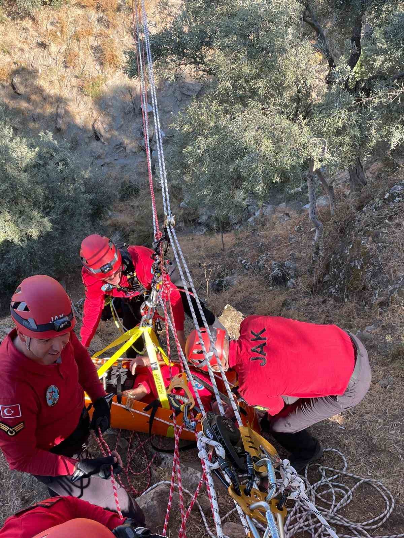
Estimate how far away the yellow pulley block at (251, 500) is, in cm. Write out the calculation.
Endpoints: (227, 489), (286, 516)
Actual size ≈ 30.5 cm
Size in the image = sqrt((286 - 227)^2 + (516 - 489)^2) = 65 px
Focal length ≈ 370 px
Distance from the camera = focal length * actual size / size in the image = 370 * 30.5 / 65 = 173.6 cm
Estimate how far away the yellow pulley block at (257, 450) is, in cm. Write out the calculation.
Endpoints: (239, 426), (264, 473)
Actual size ≈ 31.1 cm
Size in the image = sqrt((264 - 239)^2 + (473 - 426)^2) = 53 px
Distance from the camera = focal length * actual size / size in the image = 370 * 31.1 / 53 = 217.1 cm
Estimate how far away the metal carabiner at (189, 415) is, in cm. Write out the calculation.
Endpoints: (184, 404), (192, 430)
Actual size ≈ 18.9 cm
Size in the image = sqrt((192 - 184)^2 + (430 - 404)^2) = 27 px
Distance from the camera = focal length * actual size / size in the image = 370 * 18.9 / 27 = 259.0 cm
